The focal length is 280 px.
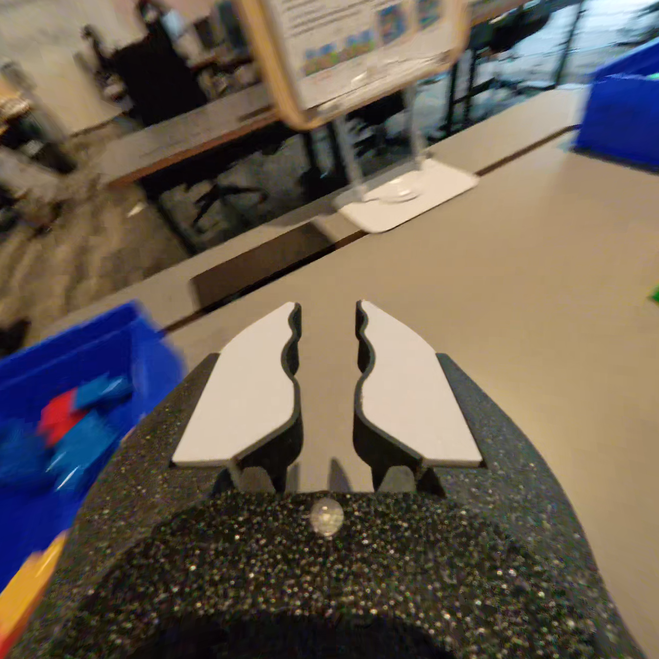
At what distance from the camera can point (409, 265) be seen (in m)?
0.40

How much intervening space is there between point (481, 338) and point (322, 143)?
127.37 inches

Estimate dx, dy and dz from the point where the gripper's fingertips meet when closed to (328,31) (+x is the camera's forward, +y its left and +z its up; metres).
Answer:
(0.226, 0.001, 0.389)

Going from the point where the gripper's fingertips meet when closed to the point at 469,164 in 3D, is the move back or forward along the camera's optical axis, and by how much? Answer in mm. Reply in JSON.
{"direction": "forward", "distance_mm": 393}

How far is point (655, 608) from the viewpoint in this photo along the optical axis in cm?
17.5

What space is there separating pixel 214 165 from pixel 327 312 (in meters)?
1.57

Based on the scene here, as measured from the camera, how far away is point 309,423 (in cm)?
29.3

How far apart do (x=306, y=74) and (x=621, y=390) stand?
521 millimetres

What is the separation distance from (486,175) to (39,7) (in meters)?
7.24

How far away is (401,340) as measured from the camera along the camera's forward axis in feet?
0.34

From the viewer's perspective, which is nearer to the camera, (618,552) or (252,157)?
(618,552)

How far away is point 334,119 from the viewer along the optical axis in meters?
0.46

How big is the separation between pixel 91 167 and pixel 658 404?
5957mm

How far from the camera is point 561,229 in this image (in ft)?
1.26

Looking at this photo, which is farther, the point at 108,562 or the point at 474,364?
the point at 474,364

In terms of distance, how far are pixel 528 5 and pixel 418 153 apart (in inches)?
90.89

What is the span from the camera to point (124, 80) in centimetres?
204.8

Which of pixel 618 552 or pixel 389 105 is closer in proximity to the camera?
pixel 618 552

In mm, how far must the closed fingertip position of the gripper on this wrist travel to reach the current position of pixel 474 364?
221

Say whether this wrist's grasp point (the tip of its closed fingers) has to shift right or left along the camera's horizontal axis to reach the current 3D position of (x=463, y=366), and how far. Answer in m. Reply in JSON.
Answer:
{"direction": "right", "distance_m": 0.143}

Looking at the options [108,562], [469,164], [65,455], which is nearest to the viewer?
[108,562]

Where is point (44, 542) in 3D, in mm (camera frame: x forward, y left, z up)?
(271, 280, -209)

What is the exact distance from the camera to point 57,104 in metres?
4.52

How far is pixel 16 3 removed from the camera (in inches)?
153.83

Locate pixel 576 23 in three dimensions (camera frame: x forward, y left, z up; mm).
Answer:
(2109, -1887, 2337)

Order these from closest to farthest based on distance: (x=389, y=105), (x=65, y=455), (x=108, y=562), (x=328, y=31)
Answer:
1. (x=108, y=562)
2. (x=65, y=455)
3. (x=328, y=31)
4. (x=389, y=105)

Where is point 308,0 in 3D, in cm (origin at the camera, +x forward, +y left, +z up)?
(34.7, 2.7, 41.3)
